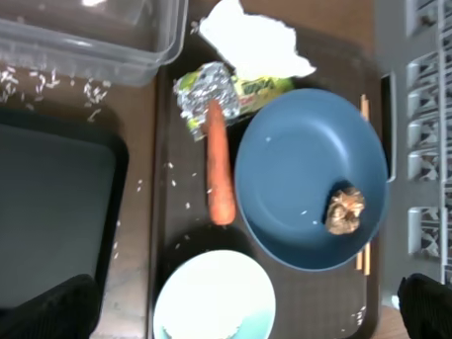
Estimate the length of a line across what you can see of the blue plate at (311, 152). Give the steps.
Physical span ≈ 20.0 cm
Edge pixels: (311, 89), (311, 270)
Apparent span = 270 - 89 = 181 px
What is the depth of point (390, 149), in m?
0.432
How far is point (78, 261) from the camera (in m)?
0.296
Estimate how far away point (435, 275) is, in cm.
36.5
